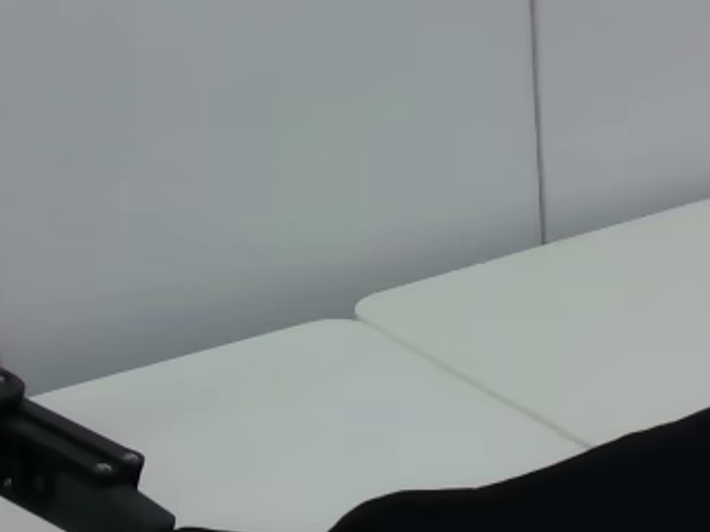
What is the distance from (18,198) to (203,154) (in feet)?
0.394

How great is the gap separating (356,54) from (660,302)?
0.820 ft

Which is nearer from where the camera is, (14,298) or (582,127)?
(14,298)

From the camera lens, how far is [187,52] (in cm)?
83.5

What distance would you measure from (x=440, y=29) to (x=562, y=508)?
404 millimetres

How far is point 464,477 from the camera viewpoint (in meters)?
0.643

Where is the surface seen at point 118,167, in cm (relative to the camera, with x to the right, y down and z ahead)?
(-14.9, -6.2, 83.8)

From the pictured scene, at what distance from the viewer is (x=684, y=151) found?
3.331 feet

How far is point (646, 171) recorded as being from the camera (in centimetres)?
100.7

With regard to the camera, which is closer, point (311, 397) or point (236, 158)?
point (311, 397)

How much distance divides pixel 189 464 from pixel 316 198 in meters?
0.267

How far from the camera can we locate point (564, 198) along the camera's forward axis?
0.982m

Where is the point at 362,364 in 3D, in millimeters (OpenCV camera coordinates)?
(4, 57, 783)

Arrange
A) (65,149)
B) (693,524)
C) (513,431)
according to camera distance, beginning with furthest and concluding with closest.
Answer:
(65,149), (513,431), (693,524)

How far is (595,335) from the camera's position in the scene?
0.790 metres

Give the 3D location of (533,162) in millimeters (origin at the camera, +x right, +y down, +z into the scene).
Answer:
(127, -74, 963)

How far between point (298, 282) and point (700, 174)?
1.083ft

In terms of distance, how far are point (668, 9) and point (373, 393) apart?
40.1 centimetres

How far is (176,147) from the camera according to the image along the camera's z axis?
33.42 inches

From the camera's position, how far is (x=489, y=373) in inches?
29.63

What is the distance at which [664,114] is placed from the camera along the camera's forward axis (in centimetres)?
99.8

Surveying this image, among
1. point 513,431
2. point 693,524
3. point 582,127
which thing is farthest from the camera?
point 582,127
